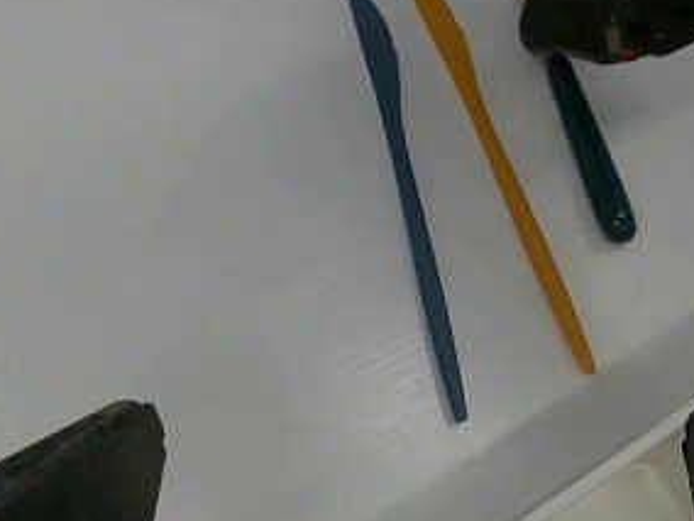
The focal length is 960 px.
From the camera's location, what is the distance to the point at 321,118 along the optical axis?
379 millimetres

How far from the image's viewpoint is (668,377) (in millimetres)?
365

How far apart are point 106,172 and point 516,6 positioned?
0.187 metres

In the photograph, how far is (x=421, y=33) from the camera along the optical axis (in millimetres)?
401

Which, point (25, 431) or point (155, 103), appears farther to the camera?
point (155, 103)

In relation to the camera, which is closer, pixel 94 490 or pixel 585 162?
pixel 94 490

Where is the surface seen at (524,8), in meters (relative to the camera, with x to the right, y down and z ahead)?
(0.073, -0.102, 0.389)

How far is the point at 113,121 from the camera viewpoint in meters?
0.365

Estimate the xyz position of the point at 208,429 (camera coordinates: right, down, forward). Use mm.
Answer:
(-46, 58, 331)

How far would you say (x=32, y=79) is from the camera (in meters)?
0.365

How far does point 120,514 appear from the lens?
135 mm

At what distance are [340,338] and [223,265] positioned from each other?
0.163ft

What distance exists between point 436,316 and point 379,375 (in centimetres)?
3.1

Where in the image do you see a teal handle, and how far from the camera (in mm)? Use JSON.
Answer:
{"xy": [590, 160], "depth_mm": 386}

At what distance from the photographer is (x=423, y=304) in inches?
14.13

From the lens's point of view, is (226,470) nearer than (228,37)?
Yes

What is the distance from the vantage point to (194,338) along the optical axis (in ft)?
1.118

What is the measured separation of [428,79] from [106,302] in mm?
155
